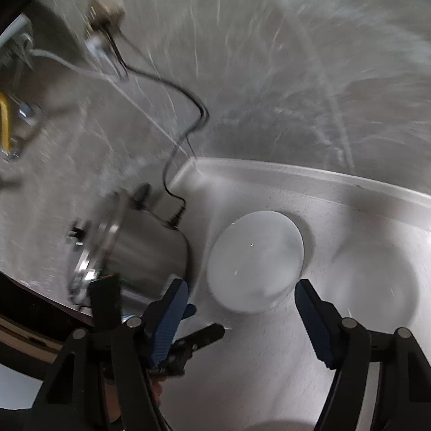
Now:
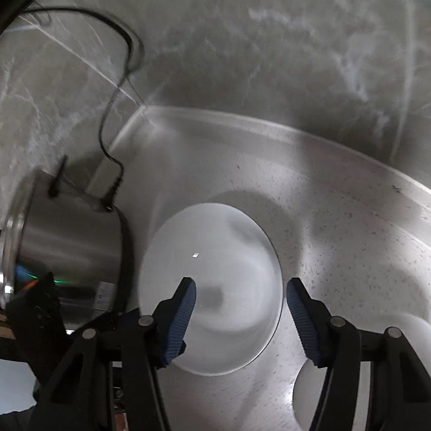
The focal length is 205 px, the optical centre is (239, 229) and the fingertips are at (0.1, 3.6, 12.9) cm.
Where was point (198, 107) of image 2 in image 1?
[240, 158]
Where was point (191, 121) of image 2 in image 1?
[233, 168]
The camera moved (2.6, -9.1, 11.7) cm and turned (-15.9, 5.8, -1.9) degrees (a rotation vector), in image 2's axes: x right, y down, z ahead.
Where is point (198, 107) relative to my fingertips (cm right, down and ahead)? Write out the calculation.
Same point in image 1: (240, 158)
Lens distortion: too large to triangulate
Estimated depth ≈ 23.2 cm
Right of the camera ≈ -5.4 cm
Down from the camera ≈ -16.1 cm
Offset = (right, down, depth) − fingertips = (-5.4, -16.1, 23.2) − (0.1, 3.6, 12.9) = (-5.5, -19.7, 10.3) cm
Would the fingertips close on that exact spot? no
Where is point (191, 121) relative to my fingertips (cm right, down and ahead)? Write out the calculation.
Same point in image 1: (233, 168)
Lens distortion: too large to triangulate
Estimated depth ≈ 26.0 cm
Right of the camera ≈ -7.0 cm
Down from the camera ≈ -15.6 cm
Offset = (right, down, depth) − fingertips = (-7.0, -15.6, 26.0) − (0.1, 3.6, 12.9) = (-7.1, -19.2, 13.1) cm
Would the fingertips close on that exact spot? no
